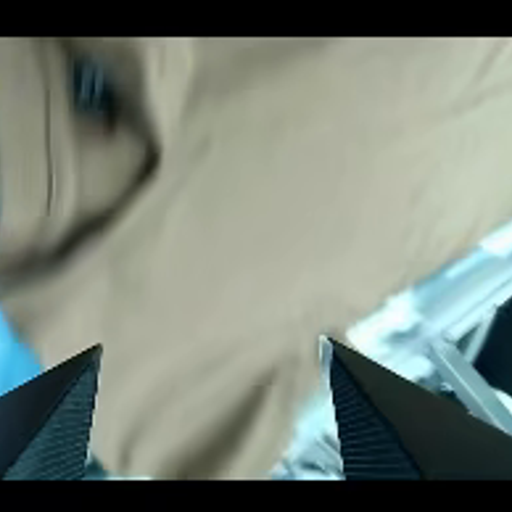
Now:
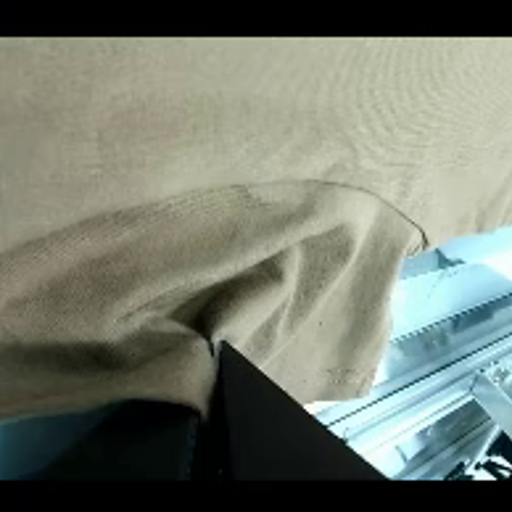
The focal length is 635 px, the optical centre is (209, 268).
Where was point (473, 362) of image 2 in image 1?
[430, 341]
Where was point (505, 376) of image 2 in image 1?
[453, 346]
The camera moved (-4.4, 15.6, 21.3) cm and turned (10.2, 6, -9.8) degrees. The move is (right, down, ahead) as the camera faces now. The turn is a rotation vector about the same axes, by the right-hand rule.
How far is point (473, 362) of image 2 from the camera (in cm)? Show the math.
Same point in image 1: (430, 341)
Lens distortion: small
With the camera's turn undone = (430, 341) rotated by (-10.2, -6, 9.8) degrees = (340, 487)
Disparity in x = 340 - 473 = -133 px
Pixels from centre = 340 - 209 = 131 px
Depth = (focal length * move right - pixels from centre * move ahead) / disparity = (635 * (-4.4) - 131 * 21.3) / (-133) = (-2794 - 2790.3) / (-133) = -5584.3 / (-133) = 42.0 cm
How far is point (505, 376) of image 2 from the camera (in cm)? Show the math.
Same point in image 1: (453, 346)
Lens distortion: small
With the camera's turn undone = (453, 346) rotated by (-10.2, -6, 9.8) degrees = (362, 495)
Disparity in x = 362 - 505 = -143 px
Pixels from centre = 362 - 209 = 153 px
Depth = (focal length * move right - pixels from centre * move ahead) / disparity = (635 * (-4.4) - 153 * 21.3) / (-143) = (-2794 - 3258.9) / (-143) = -6052.9 / (-143) = 42.3 cm
